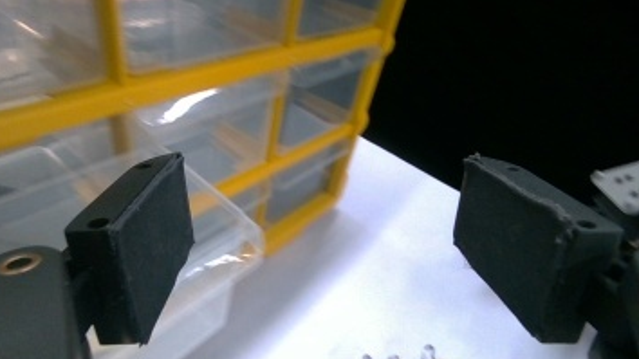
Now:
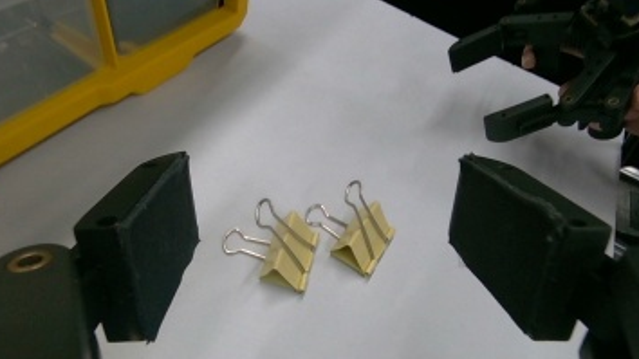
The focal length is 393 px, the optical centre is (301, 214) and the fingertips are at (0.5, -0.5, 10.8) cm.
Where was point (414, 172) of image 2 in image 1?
[471, 332]
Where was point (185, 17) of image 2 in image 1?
[302, 201]
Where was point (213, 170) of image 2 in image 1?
[318, 321]
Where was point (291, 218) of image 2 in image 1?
out of view
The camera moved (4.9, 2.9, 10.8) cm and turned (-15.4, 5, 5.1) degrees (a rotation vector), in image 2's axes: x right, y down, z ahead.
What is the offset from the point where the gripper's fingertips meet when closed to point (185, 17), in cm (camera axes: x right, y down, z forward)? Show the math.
Same point in image 1: (302, 201)
Lens distortion: small
Corrected for the turn = (302, 201) rotated by (15.4, -5, -5.1) degrees = (261, 93)
Disparity in x = 261 - 185 = 76 px
Pixels from centre = 261 - 301 = -40 px
Depth = (focal length * move right - pixels from centre * move ahead) / disparity = (393 * 4.9 - (-40) * 10.8) / 76 = (1925.7 - (-432)) / 76 = 2357.7 / 76 = 31.0 cm
Right of the camera ~ -9.3 cm
Down from the camera ~ -15.7 cm
From the fingertips = (right, down, depth) - fingertips = (-9.3, -15.7, 31.0) - (0.5, -0.5, 10.8) = (-9.8, -15.2, 20.2) cm
Would the fingertips close on that exact spot? no
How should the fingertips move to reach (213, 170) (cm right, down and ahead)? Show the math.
Same point in image 1: (318, 321)
Lens distortion: small
Corrected for the turn = (318, 321) rotated by (15.4, -5, -5.1) degrees = (288, 213)
Disparity in x = 288 - 213 = 75 px
Pixels from centre = 288 - 301 = -13 px
Depth = (focal length * move right - pixels from centre * move ahead) / disparity = (393 * 4.9 - (-13) * 10.8) / 75 = (1925.7 - (-140.4)) / 75 = 2066.1 / 75 = 27.5 cm
Right of the camera = (x - centre x) * depth / focal length = (213 - 301) * 27.5 / 393 = -6.2 cm
Down from the camera = (y - centre y) * depth / focal length = (170 - 214) * 27.5 / 393 = -3.1 cm
From the fingertips = (right, down, depth) - fingertips = (-6.2, -3.1, 27.5) - (0.5, -0.5, 10.8) = (-6.7, -2.6, 16.7) cm
Would the fingertips close on that exact spot? no
